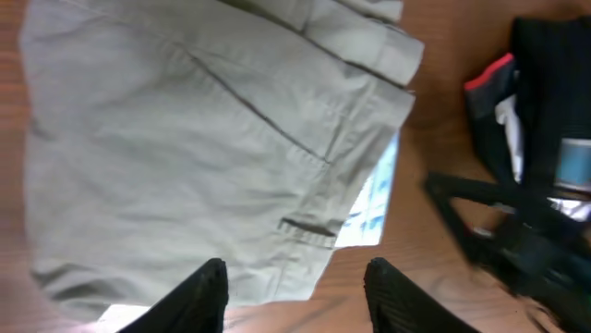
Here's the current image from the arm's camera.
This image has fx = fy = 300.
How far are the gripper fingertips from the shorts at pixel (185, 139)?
6.4 inches
